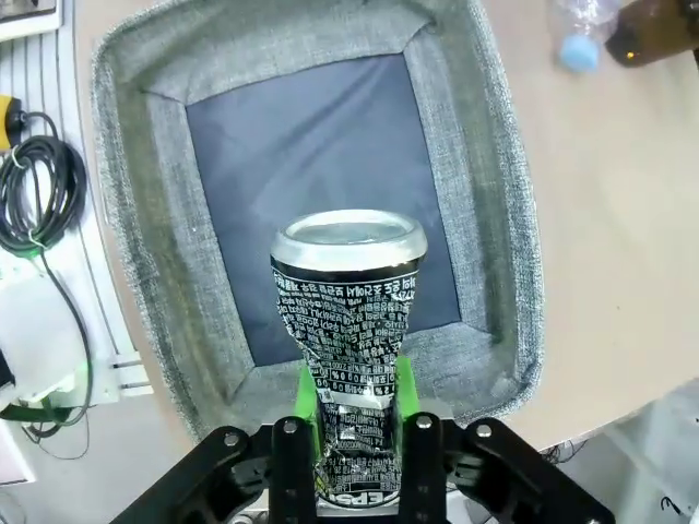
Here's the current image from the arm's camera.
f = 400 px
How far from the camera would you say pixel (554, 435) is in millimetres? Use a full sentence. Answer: The depth of pixel (554, 435) is 324 mm.
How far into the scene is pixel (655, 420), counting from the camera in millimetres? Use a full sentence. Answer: The distance from the camera to pixel (655, 420) comes out to 1273 mm.
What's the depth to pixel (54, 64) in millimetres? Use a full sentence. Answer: The photo places pixel (54, 64) at a depth of 358 mm.
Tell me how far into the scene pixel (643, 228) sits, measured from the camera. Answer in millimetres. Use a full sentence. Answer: Pixel (643, 228) has a depth from the camera of 287 mm.
